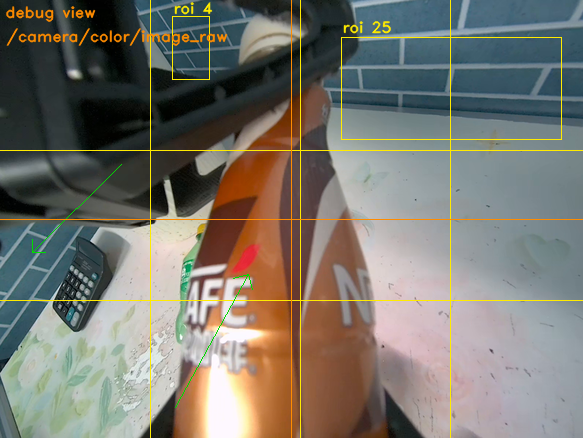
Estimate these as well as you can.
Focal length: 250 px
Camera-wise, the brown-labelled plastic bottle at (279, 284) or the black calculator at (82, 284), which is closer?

The brown-labelled plastic bottle

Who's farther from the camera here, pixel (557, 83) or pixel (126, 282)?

Pixel (126, 282)

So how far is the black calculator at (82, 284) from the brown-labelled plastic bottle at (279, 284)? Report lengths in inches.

22.5 inches

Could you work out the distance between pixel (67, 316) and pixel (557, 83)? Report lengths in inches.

31.6 inches

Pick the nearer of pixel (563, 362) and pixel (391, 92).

Pixel (563, 362)

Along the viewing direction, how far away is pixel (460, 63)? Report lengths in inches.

13.3 inches

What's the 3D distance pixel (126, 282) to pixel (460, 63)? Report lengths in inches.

24.1 inches

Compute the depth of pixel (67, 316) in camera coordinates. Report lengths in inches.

17.1 inches

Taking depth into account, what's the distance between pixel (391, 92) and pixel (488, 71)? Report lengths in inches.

4.7 inches

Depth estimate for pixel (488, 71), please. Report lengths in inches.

13.1 inches

